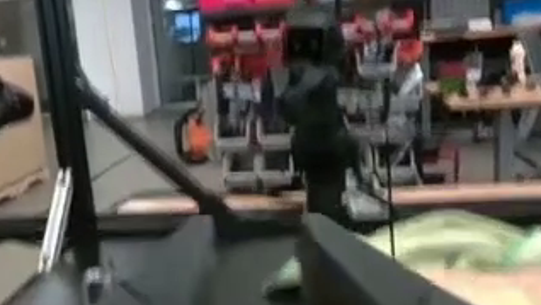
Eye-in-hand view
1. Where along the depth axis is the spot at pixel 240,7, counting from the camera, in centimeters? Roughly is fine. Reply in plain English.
The spot at pixel 240,7 appears at a camera distance of 218cm.
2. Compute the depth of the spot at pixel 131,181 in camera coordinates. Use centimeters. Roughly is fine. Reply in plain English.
The distance between the lens and the spot at pixel 131,181 is 353cm.
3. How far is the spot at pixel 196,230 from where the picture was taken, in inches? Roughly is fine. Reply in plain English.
The range from the camera to the spot at pixel 196,230 is 4in.
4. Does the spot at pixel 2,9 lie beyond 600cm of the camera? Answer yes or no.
no
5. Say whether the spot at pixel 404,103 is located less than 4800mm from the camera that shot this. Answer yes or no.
yes
